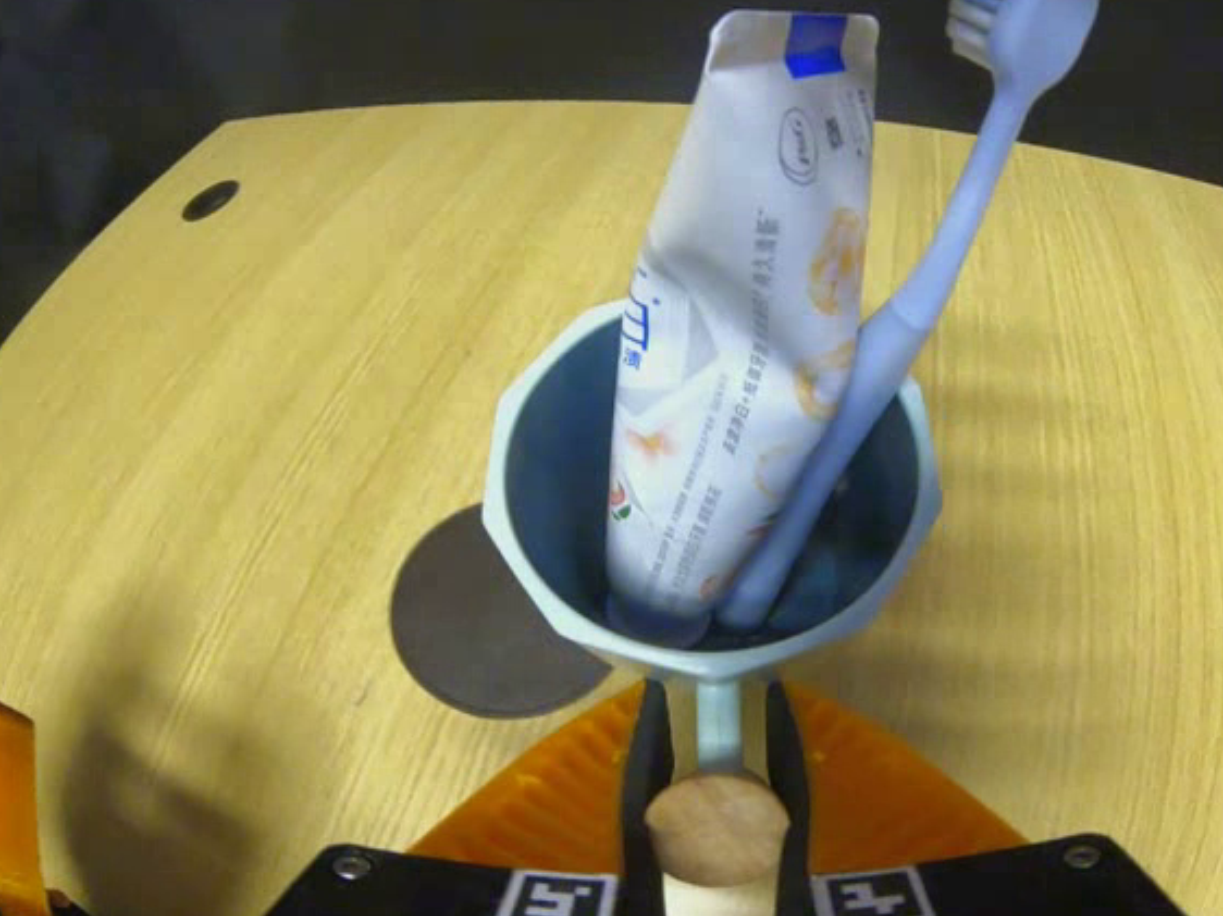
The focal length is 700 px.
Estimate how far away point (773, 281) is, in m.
0.099
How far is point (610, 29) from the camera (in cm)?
37.8
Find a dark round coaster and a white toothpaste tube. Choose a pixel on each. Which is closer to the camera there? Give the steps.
Dark round coaster: pixel (490, 658), depth ≈ 21.5 cm
White toothpaste tube: pixel (743, 316), depth ≈ 10.1 cm
Compare the depths: 10.1 < 21.5
Closer to the camera: white toothpaste tube
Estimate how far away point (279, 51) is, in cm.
41.9
